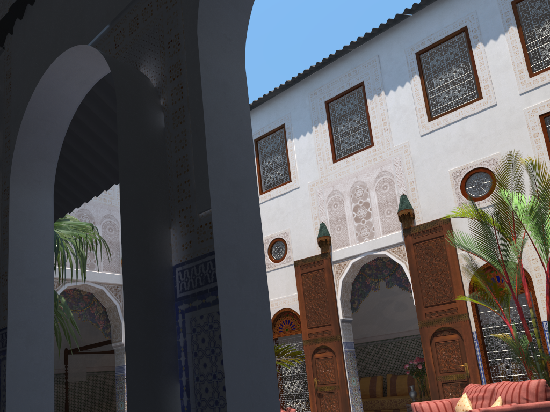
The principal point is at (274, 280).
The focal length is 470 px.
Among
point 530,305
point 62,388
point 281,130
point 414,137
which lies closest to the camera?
point 530,305

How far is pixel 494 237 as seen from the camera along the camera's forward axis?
13.6 feet

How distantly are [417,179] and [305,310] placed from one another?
2247mm

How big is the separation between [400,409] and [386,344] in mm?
1319

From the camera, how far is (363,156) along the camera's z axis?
6.28 meters

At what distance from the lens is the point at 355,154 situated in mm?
6370

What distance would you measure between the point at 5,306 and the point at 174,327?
108 cm

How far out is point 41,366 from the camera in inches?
60.7

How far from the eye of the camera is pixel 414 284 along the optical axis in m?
5.57

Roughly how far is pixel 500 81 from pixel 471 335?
2843 mm

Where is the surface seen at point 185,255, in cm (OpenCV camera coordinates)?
(-23, -6, 119)

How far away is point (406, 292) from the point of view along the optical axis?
26.7 feet

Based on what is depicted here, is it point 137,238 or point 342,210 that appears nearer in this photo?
point 137,238

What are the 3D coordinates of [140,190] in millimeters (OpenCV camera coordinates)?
(-340, -229, 1193)

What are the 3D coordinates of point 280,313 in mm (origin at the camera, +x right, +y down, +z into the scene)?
(83, 493, 6947)

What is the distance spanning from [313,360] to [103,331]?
2880 mm

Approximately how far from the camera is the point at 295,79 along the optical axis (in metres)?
7.12

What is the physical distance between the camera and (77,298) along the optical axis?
6.21 meters

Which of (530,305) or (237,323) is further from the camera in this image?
(530,305)

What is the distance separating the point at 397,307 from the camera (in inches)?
324

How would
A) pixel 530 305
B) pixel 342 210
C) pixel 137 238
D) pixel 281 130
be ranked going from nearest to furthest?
pixel 137 238 < pixel 530 305 < pixel 342 210 < pixel 281 130

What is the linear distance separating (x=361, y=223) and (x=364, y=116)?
3031 mm

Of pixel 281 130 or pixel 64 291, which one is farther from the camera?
pixel 281 130
